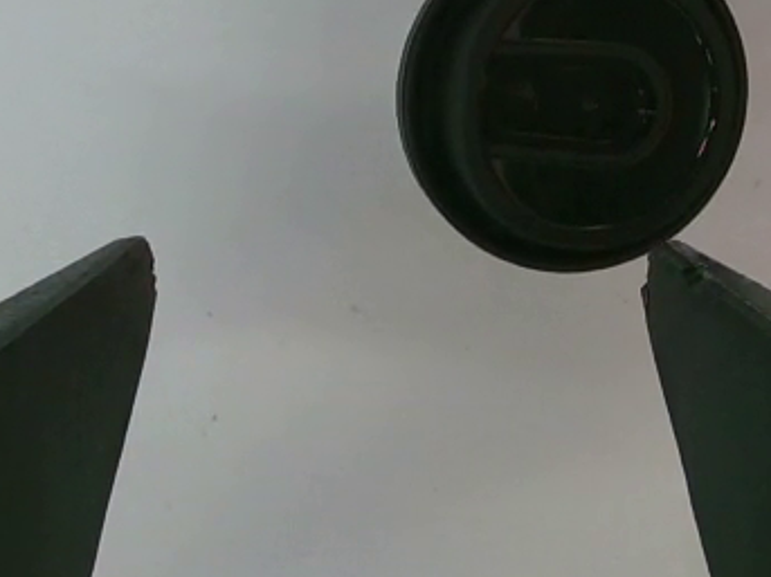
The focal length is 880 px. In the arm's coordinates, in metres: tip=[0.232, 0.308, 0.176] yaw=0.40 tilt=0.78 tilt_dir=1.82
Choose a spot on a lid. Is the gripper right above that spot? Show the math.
Lid: pixel (574, 93)
Where the gripper would land: (333, 155)
Error right in the image ≈ 0.050 m
Error up in the image ≈ 0.026 m
Image right, in the arm's axes = (cos(yaw), sin(yaw)) = (cos(0.40), sin(0.40)) = (0.921, 0.389)
Image up, in the arm's axes = (-sin(yaw), cos(yaw)) = (-0.389, 0.921)
Move = error right * image right + error up * image up = 0.050 * (0.921, 0.389) + 0.026 * (-0.389, 0.921) = (0.036, 0.043) m
Target = tip + move = (0.232, 0.308) + (0.036, 0.043) = (0.268, 0.351) m
Distance to move = sqrt(0.036^2 + 0.043^2) = 0.056 m
Lined up (within 0.02 m)? 0.056 >= 0.02, so no
